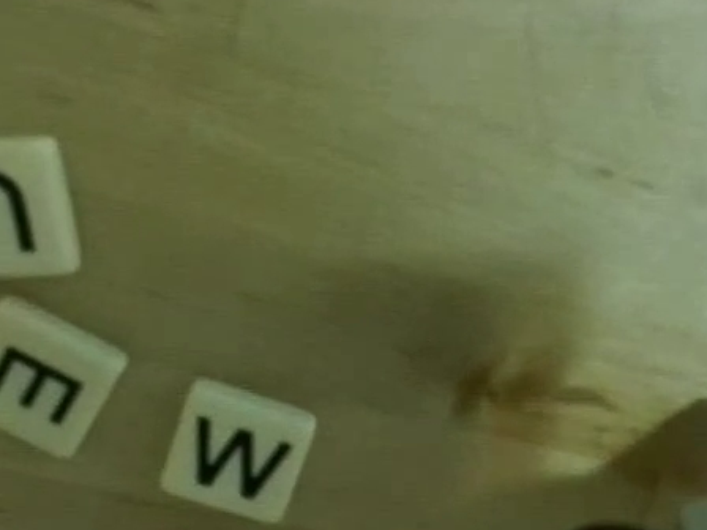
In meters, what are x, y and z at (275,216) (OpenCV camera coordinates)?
(-0.010, -0.006, 0.167)

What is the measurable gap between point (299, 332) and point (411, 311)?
1.7 cm

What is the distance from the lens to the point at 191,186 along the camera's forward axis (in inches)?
6.56

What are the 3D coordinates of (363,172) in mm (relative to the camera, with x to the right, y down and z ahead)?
(2, -13, 163)

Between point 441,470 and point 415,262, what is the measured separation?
1.36 inches

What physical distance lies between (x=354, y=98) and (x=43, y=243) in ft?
0.15

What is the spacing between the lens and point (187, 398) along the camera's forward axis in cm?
17.4

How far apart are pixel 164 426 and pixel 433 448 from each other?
4.0cm

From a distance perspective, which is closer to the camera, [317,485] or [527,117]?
[527,117]

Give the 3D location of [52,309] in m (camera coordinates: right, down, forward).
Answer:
(-0.042, 0.007, 0.175)

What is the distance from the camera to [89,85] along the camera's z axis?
16.4 centimetres

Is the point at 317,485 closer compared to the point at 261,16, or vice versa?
the point at 261,16

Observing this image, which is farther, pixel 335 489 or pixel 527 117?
pixel 335 489

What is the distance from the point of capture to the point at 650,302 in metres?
0.17

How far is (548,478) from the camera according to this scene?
0.18 meters

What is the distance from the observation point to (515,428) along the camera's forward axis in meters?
0.17

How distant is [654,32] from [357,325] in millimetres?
59

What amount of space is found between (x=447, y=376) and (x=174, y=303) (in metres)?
0.04

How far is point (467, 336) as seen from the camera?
17.0cm

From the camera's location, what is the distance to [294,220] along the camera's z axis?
0.548 ft

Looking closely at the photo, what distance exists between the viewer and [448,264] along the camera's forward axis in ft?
0.55
